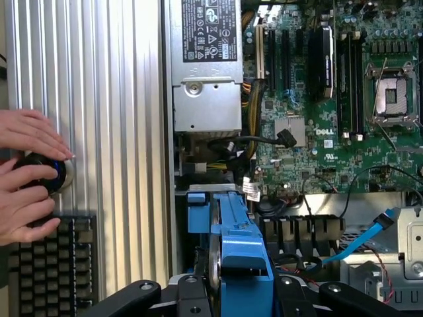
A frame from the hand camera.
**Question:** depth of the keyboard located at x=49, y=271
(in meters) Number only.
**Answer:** 0.378

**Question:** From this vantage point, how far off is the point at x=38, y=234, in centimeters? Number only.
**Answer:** 33.8

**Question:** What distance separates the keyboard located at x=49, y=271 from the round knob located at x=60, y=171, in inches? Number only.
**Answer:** 5.8

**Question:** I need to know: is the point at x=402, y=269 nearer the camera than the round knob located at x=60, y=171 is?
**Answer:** Yes

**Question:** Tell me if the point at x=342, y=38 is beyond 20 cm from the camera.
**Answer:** Yes

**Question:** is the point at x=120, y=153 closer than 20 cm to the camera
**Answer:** No

